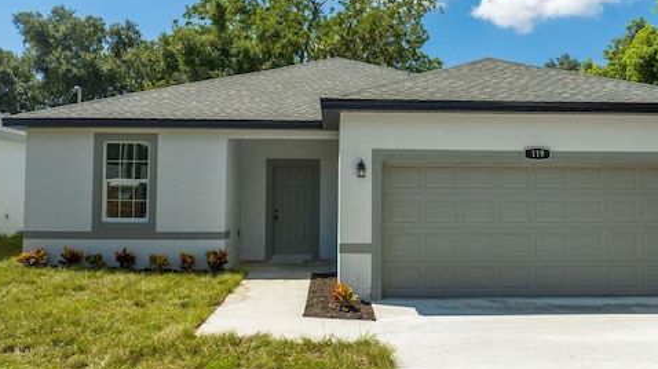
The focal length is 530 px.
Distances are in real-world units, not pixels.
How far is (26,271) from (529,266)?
8.15 m

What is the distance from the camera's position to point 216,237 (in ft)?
33.0

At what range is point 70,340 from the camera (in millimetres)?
5635

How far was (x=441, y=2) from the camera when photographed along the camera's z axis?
28057 millimetres

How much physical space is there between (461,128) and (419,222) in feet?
5.04

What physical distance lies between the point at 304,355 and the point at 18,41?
121 feet

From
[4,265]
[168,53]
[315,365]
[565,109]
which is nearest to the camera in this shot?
[315,365]

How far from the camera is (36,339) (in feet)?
18.5

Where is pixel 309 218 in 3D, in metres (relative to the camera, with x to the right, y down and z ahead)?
(-0.42, 0.73, 11.57)

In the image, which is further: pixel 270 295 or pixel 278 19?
pixel 278 19

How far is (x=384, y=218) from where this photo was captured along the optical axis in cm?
788

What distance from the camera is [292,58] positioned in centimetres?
2572

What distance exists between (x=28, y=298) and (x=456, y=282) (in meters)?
5.96

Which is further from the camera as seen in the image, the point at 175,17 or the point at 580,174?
the point at 175,17

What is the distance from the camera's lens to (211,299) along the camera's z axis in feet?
24.6

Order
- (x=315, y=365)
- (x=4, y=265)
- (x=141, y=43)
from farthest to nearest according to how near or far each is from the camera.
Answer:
(x=141, y=43) → (x=4, y=265) → (x=315, y=365)

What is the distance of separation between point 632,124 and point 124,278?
8254 millimetres

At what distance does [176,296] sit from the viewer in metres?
7.58

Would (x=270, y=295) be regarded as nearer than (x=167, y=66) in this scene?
Yes

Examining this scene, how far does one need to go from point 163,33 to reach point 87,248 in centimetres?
1970

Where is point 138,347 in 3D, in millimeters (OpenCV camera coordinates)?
(-1828, 1567, 5284)

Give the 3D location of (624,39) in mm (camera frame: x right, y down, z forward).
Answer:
(18780, -9225, 32142)

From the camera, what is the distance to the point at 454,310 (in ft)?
23.4
